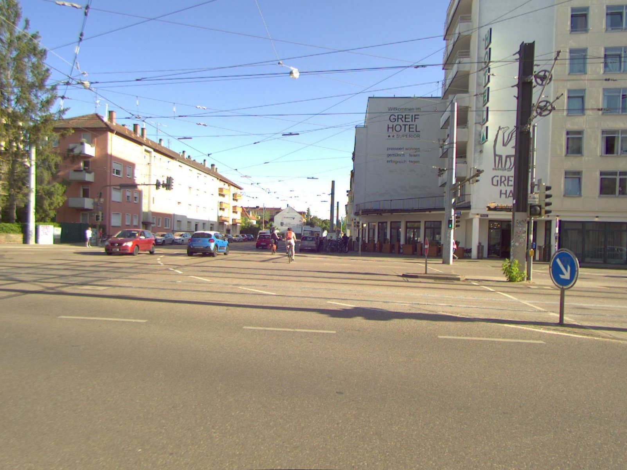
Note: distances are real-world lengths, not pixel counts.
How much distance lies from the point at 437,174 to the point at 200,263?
29353 millimetres

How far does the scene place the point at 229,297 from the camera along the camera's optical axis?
7.92m

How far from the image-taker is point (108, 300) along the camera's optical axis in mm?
6944

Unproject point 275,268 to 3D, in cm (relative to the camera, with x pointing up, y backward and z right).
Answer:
(-119, -1402, -140)

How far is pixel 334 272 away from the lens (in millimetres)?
13559

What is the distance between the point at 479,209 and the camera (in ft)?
98.0

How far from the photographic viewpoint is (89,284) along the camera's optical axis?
868 cm

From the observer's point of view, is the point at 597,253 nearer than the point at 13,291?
No

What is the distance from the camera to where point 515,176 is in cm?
1433

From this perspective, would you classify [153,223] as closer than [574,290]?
No

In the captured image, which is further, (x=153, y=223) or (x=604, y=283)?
(x=153, y=223)

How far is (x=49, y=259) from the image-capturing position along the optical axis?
14.2m

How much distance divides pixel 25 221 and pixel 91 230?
24.0 feet

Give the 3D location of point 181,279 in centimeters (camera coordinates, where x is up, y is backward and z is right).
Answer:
(-113, -1001, -349)

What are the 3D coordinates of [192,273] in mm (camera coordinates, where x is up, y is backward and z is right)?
(-1112, -11474, -3654)

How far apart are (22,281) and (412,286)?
9.75m

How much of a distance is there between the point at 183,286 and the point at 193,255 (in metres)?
10.6

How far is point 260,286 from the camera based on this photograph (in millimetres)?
9581

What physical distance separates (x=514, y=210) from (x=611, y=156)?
20313 mm

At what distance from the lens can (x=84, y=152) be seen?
135ft

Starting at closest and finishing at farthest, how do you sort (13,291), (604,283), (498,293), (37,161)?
(13,291), (498,293), (604,283), (37,161)

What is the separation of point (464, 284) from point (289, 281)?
204 inches

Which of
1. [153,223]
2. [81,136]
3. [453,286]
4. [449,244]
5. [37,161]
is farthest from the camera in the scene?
[153,223]
